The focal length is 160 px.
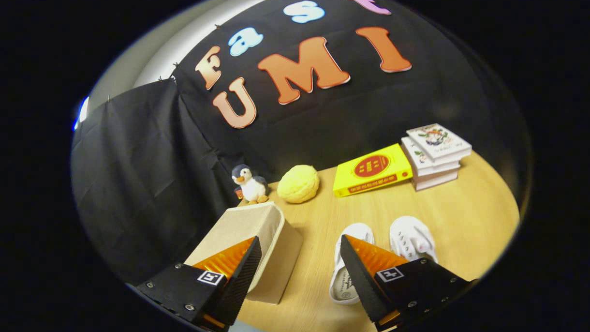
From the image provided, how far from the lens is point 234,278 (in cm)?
6.9

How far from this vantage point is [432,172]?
33.0cm

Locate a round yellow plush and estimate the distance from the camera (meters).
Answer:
(298, 184), 0.544 meters

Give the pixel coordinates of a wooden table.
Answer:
(468, 216)

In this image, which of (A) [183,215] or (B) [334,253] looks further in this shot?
(A) [183,215]

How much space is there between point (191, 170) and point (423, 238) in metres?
1.314

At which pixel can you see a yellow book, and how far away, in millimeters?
(371, 175), 456 millimeters

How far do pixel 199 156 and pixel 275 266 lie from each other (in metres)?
1.081

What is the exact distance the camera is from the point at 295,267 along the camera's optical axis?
0.325 m

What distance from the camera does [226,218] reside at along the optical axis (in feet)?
1.318

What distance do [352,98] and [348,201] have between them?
48.8 centimetres

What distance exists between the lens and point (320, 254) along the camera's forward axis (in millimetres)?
336

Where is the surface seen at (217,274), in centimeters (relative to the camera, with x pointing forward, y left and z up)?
(6.4, 4.7, -7.3)

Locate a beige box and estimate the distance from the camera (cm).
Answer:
[280,256], 29.1 cm

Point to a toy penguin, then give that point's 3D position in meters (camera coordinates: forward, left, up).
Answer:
[249,184], at (0.712, 0.211, -0.095)

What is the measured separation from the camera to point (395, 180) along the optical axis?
1.342 ft

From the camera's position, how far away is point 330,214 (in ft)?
1.523

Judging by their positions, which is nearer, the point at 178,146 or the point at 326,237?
the point at 326,237

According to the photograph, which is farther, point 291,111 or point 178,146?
point 178,146

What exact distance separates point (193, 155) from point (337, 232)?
1.129 meters

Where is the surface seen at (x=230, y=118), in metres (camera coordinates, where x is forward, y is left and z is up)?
(0.895, 0.399, 0.340)

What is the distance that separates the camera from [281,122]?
787 mm
